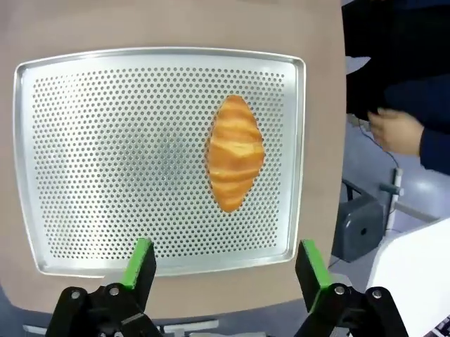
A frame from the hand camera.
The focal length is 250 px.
<question>What size is the golden croissant along its longest edge (centimeters)? Digits only.</question>
<answer>13.4</answer>
<question>Can the hand, opened 20 cm, get around the golden croissant?</question>
<answer>Yep.</answer>
<question>From where this photo was taken, how far away is the golden croissant (centimeters)? Digits only.</question>
<answer>28.7</answer>
